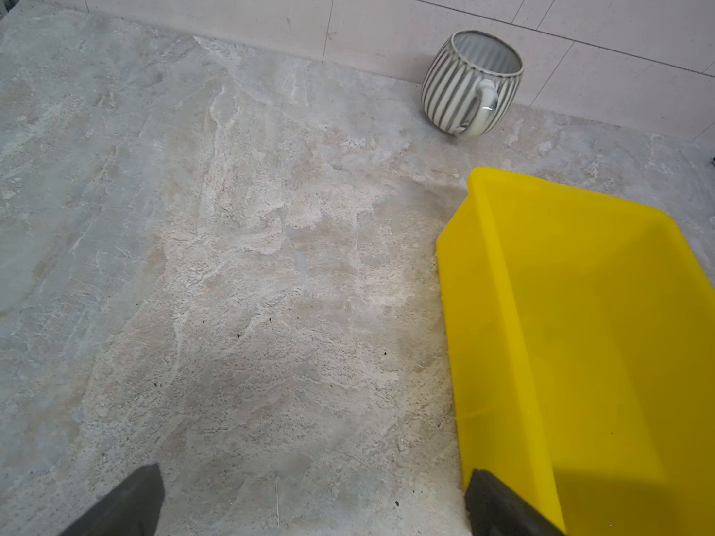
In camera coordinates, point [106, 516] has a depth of 6.1 centimeters.
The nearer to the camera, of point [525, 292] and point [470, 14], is point [525, 292].
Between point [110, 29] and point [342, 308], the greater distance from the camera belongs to point [110, 29].
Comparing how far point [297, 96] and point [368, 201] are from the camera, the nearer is point [368, 201].
